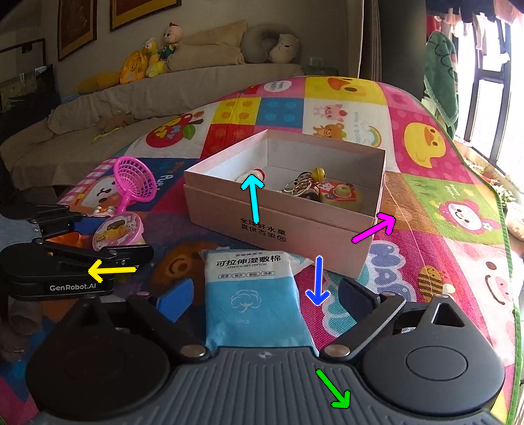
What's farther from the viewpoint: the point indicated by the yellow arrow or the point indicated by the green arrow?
The point indicated by the yellow arrow.
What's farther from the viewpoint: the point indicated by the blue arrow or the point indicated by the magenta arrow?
The point indicated by the magenta arrow.
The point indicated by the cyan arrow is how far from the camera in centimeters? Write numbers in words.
Thirty-two centimetres.
